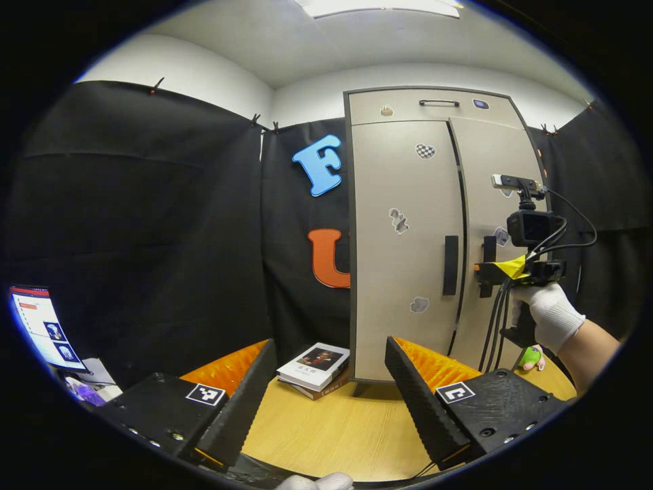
The spot at pixel x=472, y=177 or the spot at pixel x=256, y=325, which one's closer? The spot at pixel x=472, y=177.
whether the spot at pixel x=311, y=220 is farther from the viewer than the spot at pixel x=356, y=337
Write 1 for yes and 0 for no. 1
In the actual world, the spot at pixel x=256, y=325 is how far from the spot at pixel x=366, y=101? Roughly is fine. 112 centimeters.
How far are the spot at pixel x=311, y=220 and the spot at pixel x=472, y=177 from each other? Roughly is fine. 77 centimeters.
What's the depth to the spot at pixel x=427, y=233? Roughly is fine. 45 centimeters.
What's the range from the camera to the spot at pixel x=366, y=101? Roughly is fine. 48 centimeters.
The spot at pixel x=371, y=193: less than 23 centimeters from camera? Write 1 for yes and 0 for no. 0
how far is it the spot at pixel x=371, y=193 to the spot at pixel x=356, y=337
Roughly is fine. 41 centimeters.
